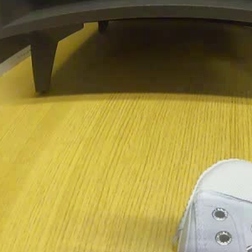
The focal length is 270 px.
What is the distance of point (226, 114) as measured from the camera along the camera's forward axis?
283 mm

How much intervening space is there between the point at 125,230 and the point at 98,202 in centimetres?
3.8

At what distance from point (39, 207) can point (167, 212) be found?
11.7cm

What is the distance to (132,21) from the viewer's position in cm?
59.1

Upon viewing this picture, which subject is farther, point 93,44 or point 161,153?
point 93,44

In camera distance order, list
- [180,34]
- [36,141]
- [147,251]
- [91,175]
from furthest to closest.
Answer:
[180,34]
[36,141]
[91,175]
[147,251]

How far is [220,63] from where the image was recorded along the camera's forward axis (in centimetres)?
37.7

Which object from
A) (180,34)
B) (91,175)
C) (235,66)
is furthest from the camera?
(180,34)

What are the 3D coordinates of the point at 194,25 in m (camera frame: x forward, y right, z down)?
(0.523, 0.122, -0.244)

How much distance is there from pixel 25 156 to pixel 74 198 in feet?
0.314

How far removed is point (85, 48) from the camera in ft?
1.621

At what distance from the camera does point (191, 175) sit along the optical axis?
0.227 meters

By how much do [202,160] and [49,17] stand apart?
0.238 meters

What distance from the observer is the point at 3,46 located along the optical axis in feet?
1.525

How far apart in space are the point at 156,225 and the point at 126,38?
16.29 inches

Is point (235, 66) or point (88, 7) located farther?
point (235, 66)

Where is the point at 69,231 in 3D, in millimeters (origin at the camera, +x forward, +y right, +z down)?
(208, -51, 95)

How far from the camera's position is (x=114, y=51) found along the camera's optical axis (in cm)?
45.4

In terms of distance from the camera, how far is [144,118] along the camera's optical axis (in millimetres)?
298

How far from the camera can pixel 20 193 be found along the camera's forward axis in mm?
253

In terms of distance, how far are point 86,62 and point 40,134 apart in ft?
0.593

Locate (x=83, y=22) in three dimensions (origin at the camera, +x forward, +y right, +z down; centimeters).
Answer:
(27.1, -5.1, -12.7)

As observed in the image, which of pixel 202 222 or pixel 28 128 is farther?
pixel 28 128
